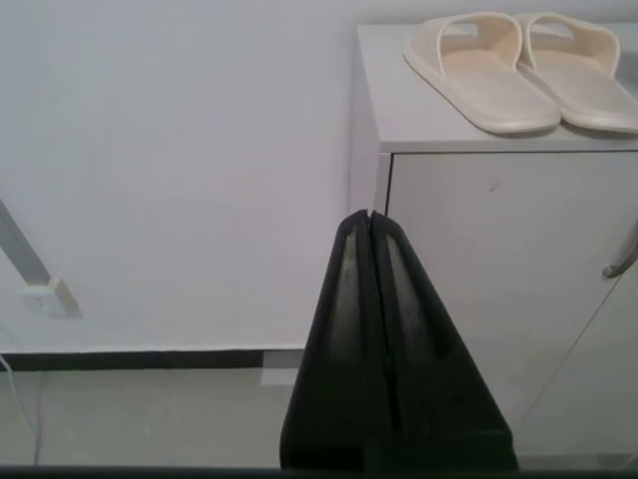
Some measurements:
Where along the depth axis is the spot at (246, 233), counting from the camera (inches)? Tell me briefly.
Answer: Looks like 25.1 inches.
Is the spot at (235, 297) out past 40 inches from the camera? Write 1 for yes and 0 for no.
Answer: 0
Distance of the cabinet at (509, 240) from the lens (inches)? Tell me briefly.
Answer: Depth: 12.8 inches.
Length of the straight line joining the cabinet at (509, 240) and the cream slippers at (528, 69) (inches)? Answer in a sentence.
Answer: It's about 5.0 inches.
Estimate the camera's range to the spot at (129, 261). Use inches. Answer in a sentence.
Answer: I'd say 26.5 inches.
